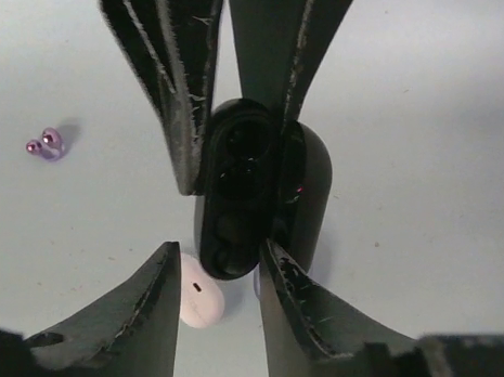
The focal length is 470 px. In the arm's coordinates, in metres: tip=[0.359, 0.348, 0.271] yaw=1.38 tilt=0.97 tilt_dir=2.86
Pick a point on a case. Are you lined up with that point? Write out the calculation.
Case: pixel (250, 189)
Spot straight below the gripper: (215, 249)
Error right in the image ≈ 0.011 m
Error up in the image ≈ 0.019 m
Image right, in the arm's axes = (cos(yaw), sin(yaw)) = (cos(1.38), sin(1.38)) = (0.190, 0.982)
Image up, in the arm's axes = (-sin(yaw), cos(yaw)) = (-0.982, 0.190)
Move = error right · image right + error up · image up = 0.011 · (0.190, 0.982) + 0.019 · (-0.982, 0.190) = (-0.017, 0.014) m
New position = tip + move = (0.359, 0.348) + (-0.017, 0.014) = (0.342, 0.362) m
Distance to move = √((-0.017)² + 0.014²) = 0.022 m
Lined up (within 0.02 m)? 0.022 ≥ 0.02, so no
